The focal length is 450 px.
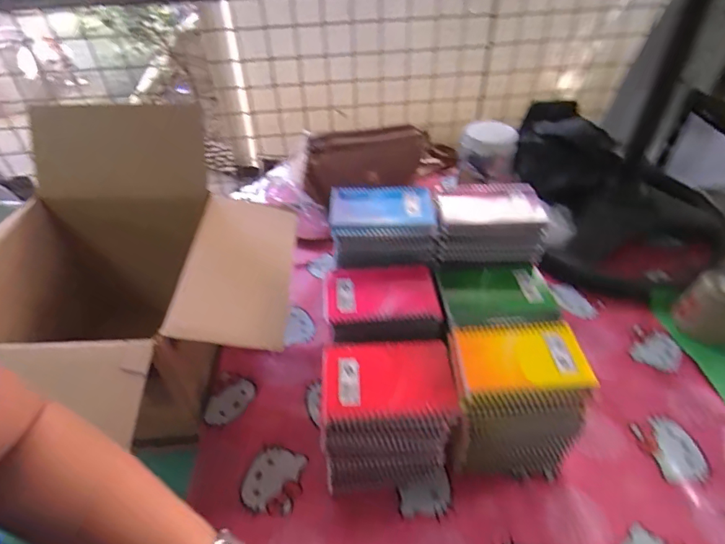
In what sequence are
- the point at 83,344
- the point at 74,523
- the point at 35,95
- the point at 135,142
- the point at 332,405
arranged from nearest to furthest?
1. the point at 74,523
2. the point at 332,405
3. the point at 83,344
4. the point at 135,142
5. the point at 35,95

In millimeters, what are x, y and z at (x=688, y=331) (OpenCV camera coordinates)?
(492, 90, 686)

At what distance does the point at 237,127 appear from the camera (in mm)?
1008

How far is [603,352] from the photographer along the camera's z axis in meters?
0.673

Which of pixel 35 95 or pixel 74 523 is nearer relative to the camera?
pixel 74 523

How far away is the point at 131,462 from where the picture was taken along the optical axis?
0.351 meters

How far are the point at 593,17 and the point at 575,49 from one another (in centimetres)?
6.1

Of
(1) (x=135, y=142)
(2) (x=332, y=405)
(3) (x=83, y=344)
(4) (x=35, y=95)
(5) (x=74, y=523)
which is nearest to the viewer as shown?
(5) (x=74, y=523)

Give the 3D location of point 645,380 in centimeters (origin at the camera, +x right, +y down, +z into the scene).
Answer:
(40.0, 15.3, 64.1)

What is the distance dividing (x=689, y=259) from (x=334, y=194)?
65.4 cm

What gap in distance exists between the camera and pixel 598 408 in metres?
0.602

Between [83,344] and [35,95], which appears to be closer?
[83,344]

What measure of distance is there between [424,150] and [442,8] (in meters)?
0.260

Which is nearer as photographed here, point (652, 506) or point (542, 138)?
point (652, 506)

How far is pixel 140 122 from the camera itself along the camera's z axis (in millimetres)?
772

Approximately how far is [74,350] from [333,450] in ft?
1.016

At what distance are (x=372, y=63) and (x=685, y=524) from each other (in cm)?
87.4

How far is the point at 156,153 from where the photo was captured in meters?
0.787

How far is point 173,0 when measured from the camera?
787 millimetres

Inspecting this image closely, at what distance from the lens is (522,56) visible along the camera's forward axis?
947 millimetres

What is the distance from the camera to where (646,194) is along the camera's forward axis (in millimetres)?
815

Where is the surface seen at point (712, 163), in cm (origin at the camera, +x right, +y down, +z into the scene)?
(88.0, -27.4, 114.1)

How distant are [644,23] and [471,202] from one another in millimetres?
527
